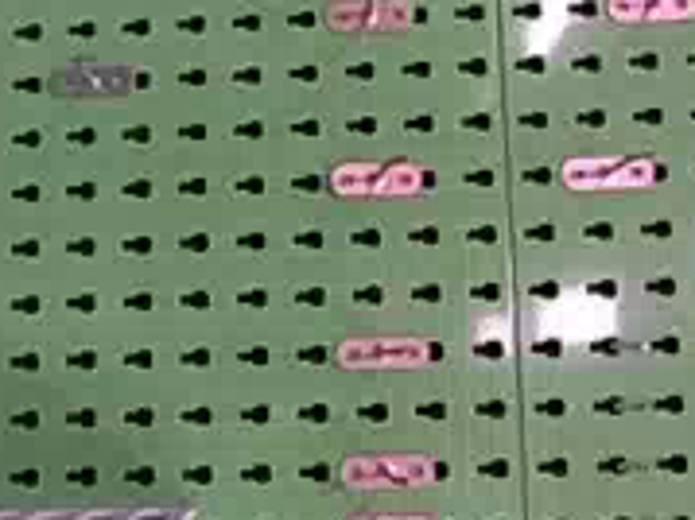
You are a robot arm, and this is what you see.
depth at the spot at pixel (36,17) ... 74 cm
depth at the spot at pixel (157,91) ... 74 cm
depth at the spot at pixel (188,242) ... 75 cm
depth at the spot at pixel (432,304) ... 72 cm
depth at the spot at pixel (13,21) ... 74 cm
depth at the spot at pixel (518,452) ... 72 cm
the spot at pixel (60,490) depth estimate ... 69 cm
